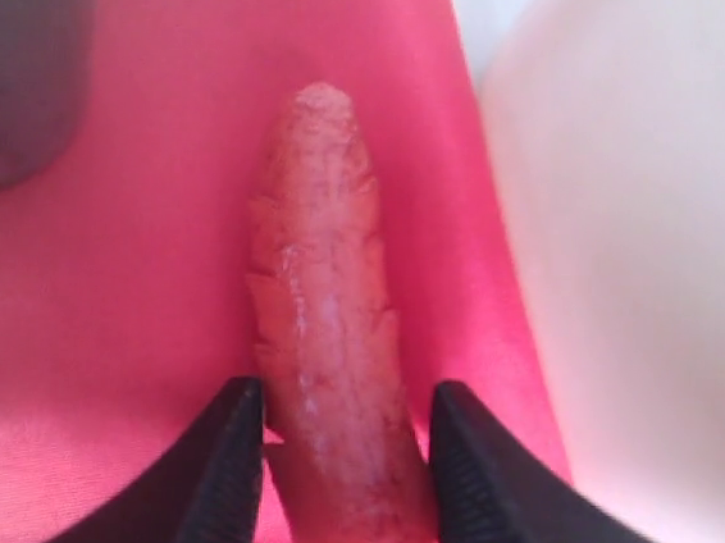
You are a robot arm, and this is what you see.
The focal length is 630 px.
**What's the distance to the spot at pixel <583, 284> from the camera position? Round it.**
approx. 13 cm

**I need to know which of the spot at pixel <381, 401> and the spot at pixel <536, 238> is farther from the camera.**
the spot at pixel <536, 238>

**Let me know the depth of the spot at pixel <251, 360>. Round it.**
approx. 13 cm

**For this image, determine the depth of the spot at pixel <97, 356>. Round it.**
approx. 12 cm

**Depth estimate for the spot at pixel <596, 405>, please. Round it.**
approx. 13 cm

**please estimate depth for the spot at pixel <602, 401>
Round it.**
approx. 13 cm

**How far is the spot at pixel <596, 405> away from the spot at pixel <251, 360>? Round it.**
approx. 7 cm

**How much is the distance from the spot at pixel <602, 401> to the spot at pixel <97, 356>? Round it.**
approx. 10 cm

